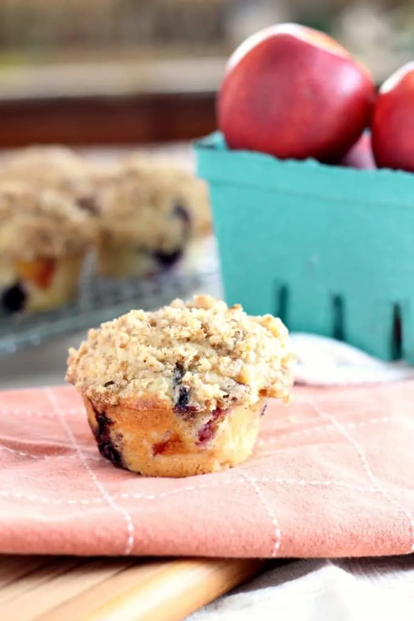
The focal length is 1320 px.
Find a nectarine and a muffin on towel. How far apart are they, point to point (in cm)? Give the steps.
Nectarine: at (294, 96), depth ≈ 58.8 cm
Muffin on towel: at (180, 384), depth ≈ 46.1 cm
Offset across the image ≈ 13.1 cm
Depth offset = 58.8 - 46.1 = 12.7 cm
Total distance = √(offset across the image² + depth offset²) = √(13.1² + 12.7²) = 18.2 cm
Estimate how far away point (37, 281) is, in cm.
66.9
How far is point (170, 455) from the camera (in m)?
0.470
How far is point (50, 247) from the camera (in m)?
0.655
